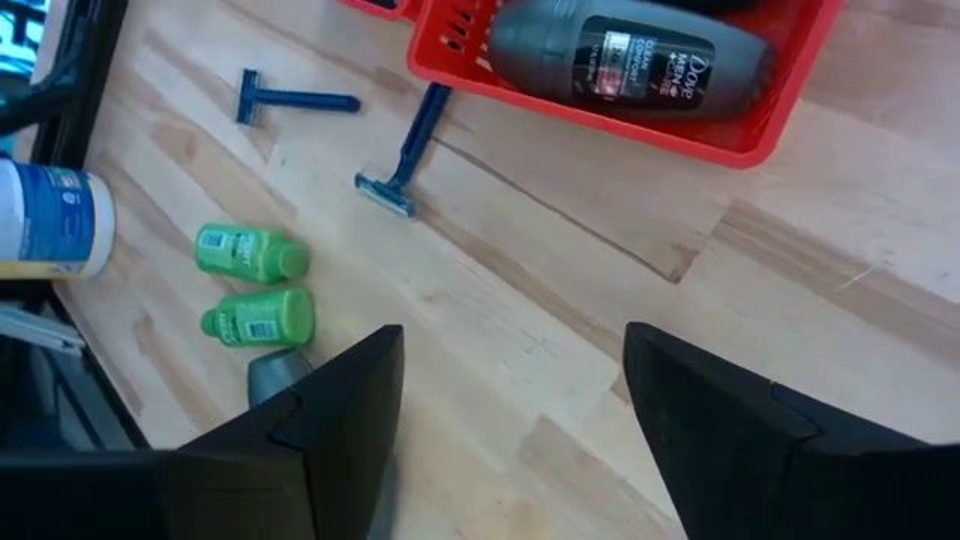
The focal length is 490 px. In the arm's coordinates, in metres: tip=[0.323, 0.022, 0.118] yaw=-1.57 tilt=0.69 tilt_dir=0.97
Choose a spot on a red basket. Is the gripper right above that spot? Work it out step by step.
Red basket: pixel (447, 51)
Going straight down, the gripper lands at: (663, 314)
Gap right in the picture: about -0.086 m
Gap up in the picture: about 0.120 m
Picture right, in the arm's axes = (cos(yaw), sin(yaw)) = (cos(-1.57), sin(-1.57)) = (0.001, -1.000)
Picture up, in the arm's axes = (-sin(yaw), cos(yaw)) = (1.000, 0.001)
Move = gap right * picture right + gap up * picture up = -0.086 * (0.001, -1.000) + 0.120 * (1.000, 0.001) = (0.120, 0.086) m
Target = tip + move = (0.323, 0.022) + (0.120, 0.086) = (0.443, 0.108) m
Length of the move = sqrt(0.120^2 + 0.086^2) = 0.148 m
Lined up (within 0.02 m)? 0.148 >= 0.02, so no
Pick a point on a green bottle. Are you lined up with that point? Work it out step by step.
Green bottle: pixel (251, 254)
Going straight down, the gripper lands at: (663, 314)
Gap right in the picture: about -0.252 m
Gap up in the picture: about 0.029 m
Picture right, in the arm's axes = (cos(yaw), sin(yaw)) = (cos(-1.57), sin(-1.57)) = (0.001, -1.000)
Picture up, in the arm's axes = (-sin(yaw), cos(yaw)) = (1.000, 0.001)
Move = gap right * picture right + gap up * picture up = -0.252 * (0.001, -1.000) + 0.029 * (1.000, 0.001) = (0.029, 0.252) m
Target = tip + move = (0.323, 0.022) + (0.029, 0.252) = (0.352, 0.274) m
Length of the move = sqrt(0.029^2 + 0.252^2) = 0.254 m
Lined up (within 0.02 m)? 0.254 >= 0.02, so no
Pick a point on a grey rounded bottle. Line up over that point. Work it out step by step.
Grey rounded bottle: pixel (627, 59)
Going straight down, the gripper lands at: (663, 314)
Gap right in the picture: about -0.005 m
Gap up in the picture: about 0.100 m
Picture right, in the arm's axes = (cos(yaw), sin(yaw)) = (cos(-1.57), sin(-1.57)) = (0.001, -1.000)
Picture up, in the arm's axes = (-sin(yaw), cos(yaw)) = (1.000, 0.001)
Move = gap right * picture right + gap up * picture up = -0.005 * (0.001, -1.000) + 0.100 * (1.000, 0.001) = (0.100, 0.005) m
Target = tip + move = (0.323, 0.022) + (0.100, 0.005) = (0.423, 0.027) m
Length of the move = sqrt(0.100^2 + 0.005^2) = 0.100 m
Lined up before the move (within 0.02 m)? 0.100 >= 0.02, so no
